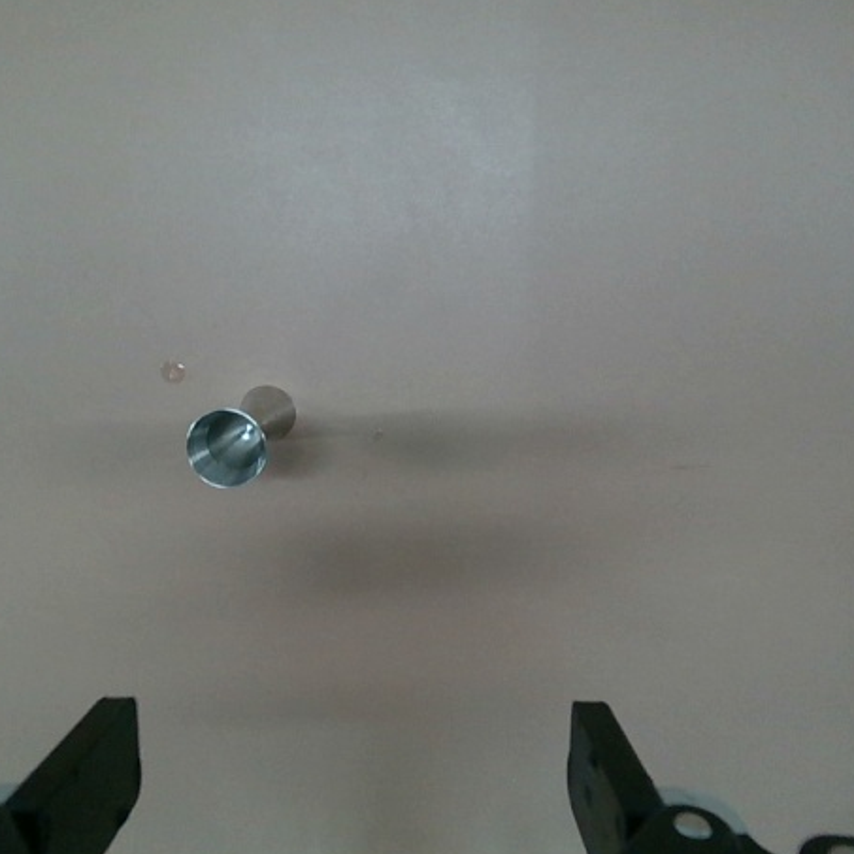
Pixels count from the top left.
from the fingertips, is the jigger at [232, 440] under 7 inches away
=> No.
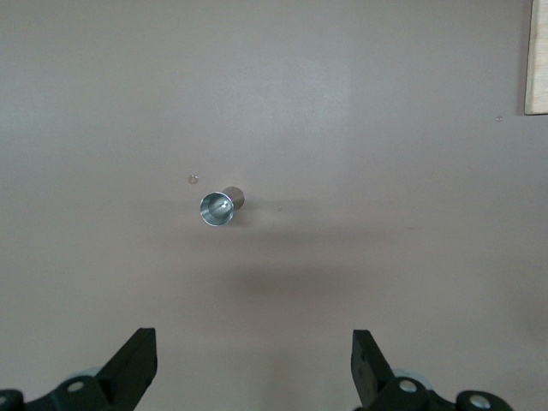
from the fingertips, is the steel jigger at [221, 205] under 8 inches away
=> No.
